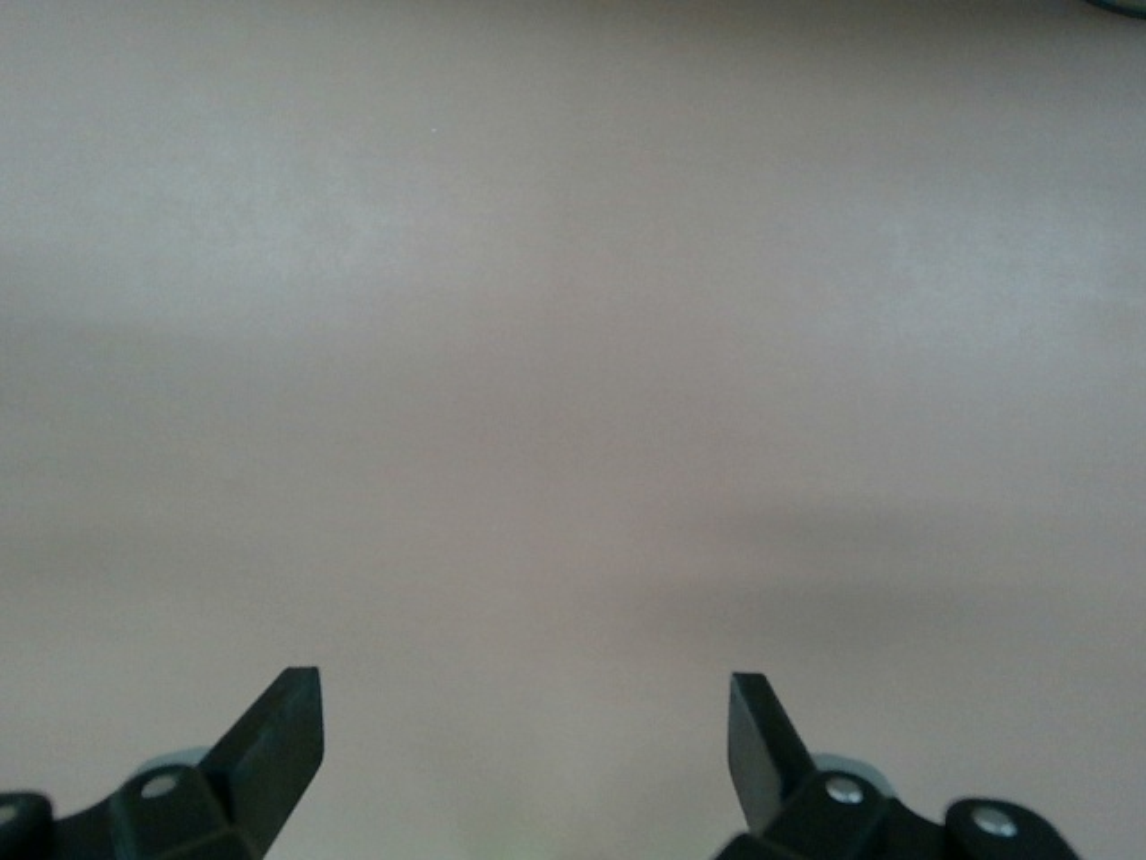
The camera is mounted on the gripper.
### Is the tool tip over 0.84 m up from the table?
No

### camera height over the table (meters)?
0.614 m

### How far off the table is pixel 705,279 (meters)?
0.000 m

